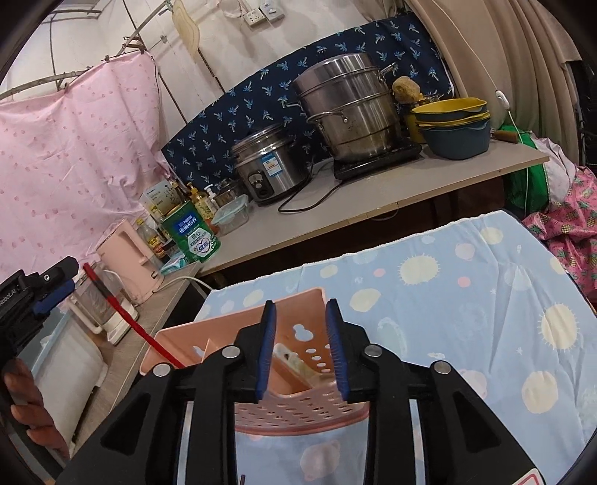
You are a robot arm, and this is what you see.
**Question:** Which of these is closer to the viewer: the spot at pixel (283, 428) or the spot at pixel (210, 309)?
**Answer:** the spot at pixel (283, 428)

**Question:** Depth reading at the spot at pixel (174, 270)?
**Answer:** 70.1 cm

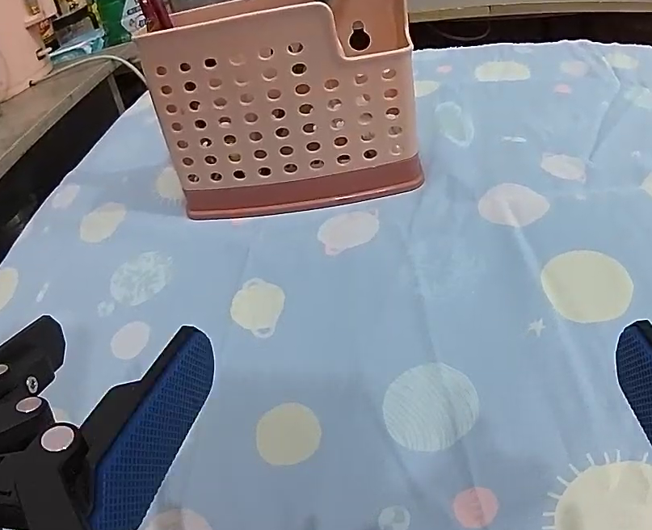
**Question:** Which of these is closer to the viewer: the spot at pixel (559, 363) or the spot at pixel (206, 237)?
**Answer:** the spot at pixel (559, 363)

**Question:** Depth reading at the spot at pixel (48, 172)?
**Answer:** 71.5 cm

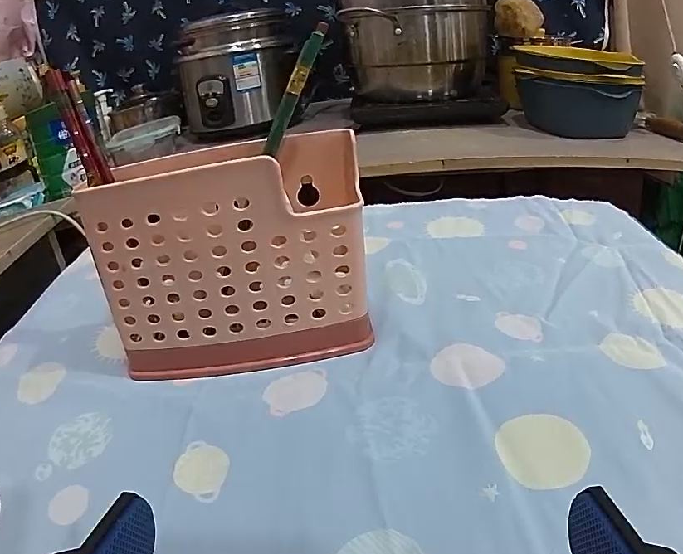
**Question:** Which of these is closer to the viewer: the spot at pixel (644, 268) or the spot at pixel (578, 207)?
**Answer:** the spot at pixel (644, 268)

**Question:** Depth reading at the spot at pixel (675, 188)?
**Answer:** 79.9 cm

